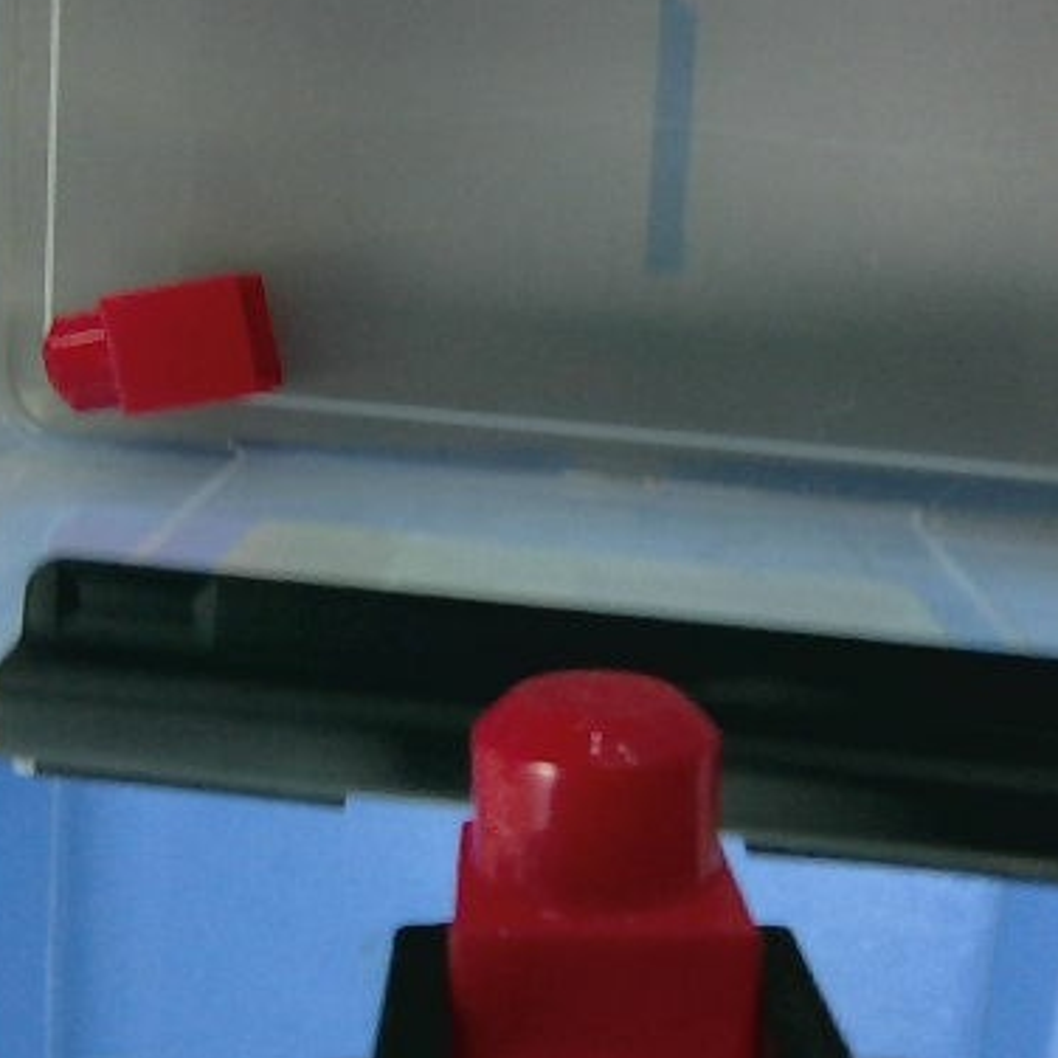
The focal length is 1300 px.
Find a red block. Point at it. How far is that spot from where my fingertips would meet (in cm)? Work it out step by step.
Where the fingertips would meet: pixel (605, 991), depth ≈ 16.0 cm
Red block: pixel (175, 347), depth ≈ 33.5 cm
Ahead = object depth - fingertip depth = 33.5 - 16.0 = 17.5 cm
Right of the fingertips ≈ -9.8 cm
Down from the fingertips ≈ -10.2 cm
Straight-line distance = sqrt(ahead^2 + right^2 + down^2) = sqrt(17.5^2 + (-9.8)^2 + (-10.2)^2) = 22.5 cm
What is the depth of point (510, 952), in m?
0.142
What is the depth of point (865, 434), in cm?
36.4
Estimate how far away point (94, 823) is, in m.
0.397
